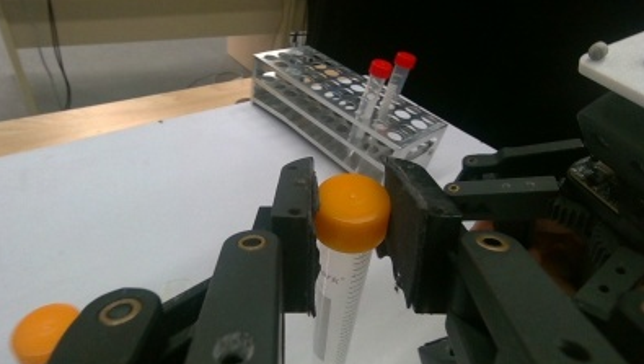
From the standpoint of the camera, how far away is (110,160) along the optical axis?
1.190 ft

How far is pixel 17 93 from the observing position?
1.570 meters

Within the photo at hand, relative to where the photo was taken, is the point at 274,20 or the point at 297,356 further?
the point at 274,20

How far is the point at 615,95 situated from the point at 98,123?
1.642ft

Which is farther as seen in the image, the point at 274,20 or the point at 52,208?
the point at 274,20

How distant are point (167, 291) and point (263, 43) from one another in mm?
1847

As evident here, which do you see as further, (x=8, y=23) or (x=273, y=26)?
(x=273, y=26)

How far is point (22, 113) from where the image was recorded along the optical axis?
1.471 m

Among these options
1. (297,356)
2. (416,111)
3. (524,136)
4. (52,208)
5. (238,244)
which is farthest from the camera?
(524,136)

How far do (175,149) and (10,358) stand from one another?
23.8cm

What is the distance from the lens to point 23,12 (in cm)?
114.3

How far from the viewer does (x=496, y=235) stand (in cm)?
7.5

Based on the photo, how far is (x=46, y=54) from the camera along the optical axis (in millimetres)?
1322

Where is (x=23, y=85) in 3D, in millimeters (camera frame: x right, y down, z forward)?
(-1135, -366, 1305)

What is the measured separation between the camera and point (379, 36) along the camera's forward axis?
1.326m

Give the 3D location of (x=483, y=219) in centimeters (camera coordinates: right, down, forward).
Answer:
(7.8, 1.8, 17.2)

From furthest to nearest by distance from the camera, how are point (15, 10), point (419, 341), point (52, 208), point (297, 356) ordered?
point (15, 10) > point (52, 208) > point (419, 341) > point (297, 356)

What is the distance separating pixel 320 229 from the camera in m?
0.099

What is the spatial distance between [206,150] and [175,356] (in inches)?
14.57

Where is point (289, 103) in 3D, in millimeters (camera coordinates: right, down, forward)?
(-42, -100, 452)

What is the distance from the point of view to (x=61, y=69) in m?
1.300

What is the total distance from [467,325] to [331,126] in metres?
0.361
